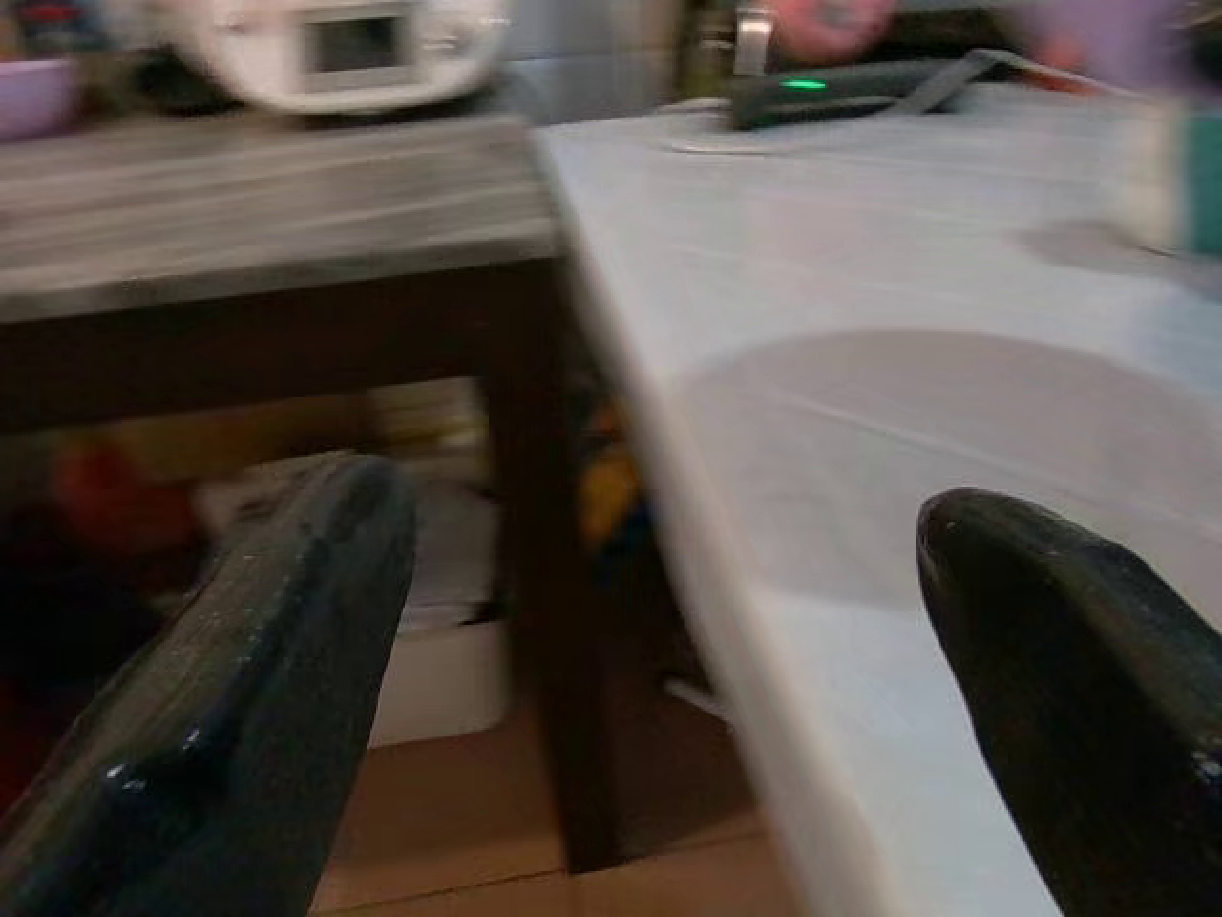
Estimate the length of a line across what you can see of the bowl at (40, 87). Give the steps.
Physical span ~ 6.9 cm
Opposite edges: (40, 62), (40, 134)
Span in pixels = 134 - 62 = 72 px
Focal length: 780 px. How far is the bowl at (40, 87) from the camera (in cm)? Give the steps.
Depth = focal length * physical span / span in pixels = 780 * 6.9 / 72 = 74.8 cm
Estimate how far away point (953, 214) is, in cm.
39.0
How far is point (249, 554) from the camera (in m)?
0.073
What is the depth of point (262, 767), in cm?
6.1
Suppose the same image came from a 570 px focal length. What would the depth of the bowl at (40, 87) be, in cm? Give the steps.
Depth = focal length * physical span / span in pixels = 570 * 6.9 / 72 = 54.6 cm
